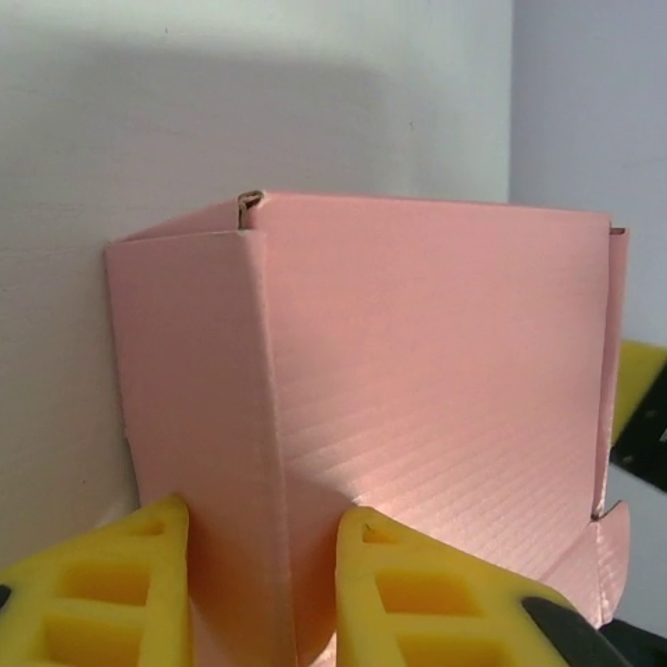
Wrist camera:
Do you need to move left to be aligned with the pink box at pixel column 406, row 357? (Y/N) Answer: N.
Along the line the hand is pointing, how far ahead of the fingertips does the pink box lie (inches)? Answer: 0.7 inches.
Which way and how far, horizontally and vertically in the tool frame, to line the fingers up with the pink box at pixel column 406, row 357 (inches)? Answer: 0.9 inches to the right, 1.0 inches up.
